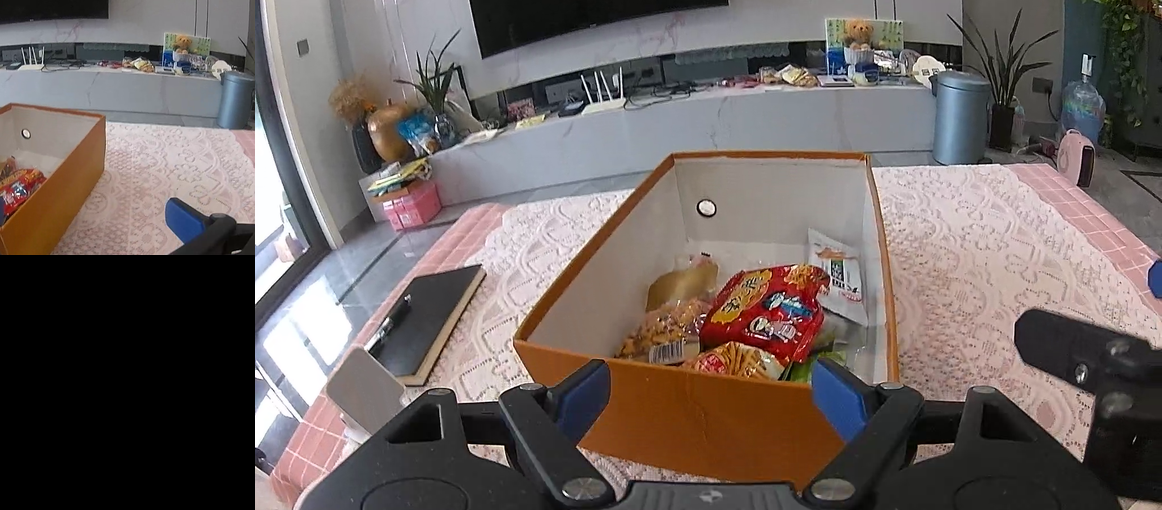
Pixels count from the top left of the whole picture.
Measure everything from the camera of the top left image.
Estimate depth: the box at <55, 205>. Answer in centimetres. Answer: 28.7 centimetres.
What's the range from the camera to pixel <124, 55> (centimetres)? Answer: 201.0 centimetres.
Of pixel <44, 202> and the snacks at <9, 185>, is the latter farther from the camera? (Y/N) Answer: Y.
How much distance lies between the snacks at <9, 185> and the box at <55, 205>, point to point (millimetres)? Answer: 89 millimetres.
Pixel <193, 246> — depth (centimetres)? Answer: 7.1 centimetres.
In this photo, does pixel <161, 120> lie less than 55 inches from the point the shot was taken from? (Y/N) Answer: N.
